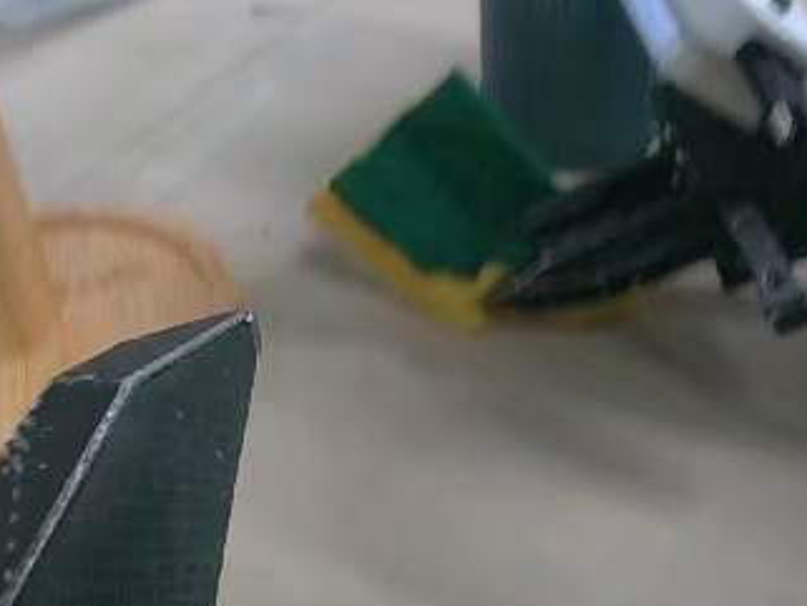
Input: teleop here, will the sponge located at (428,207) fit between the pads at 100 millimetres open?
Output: yes
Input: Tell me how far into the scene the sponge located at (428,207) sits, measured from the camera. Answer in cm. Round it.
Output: 32
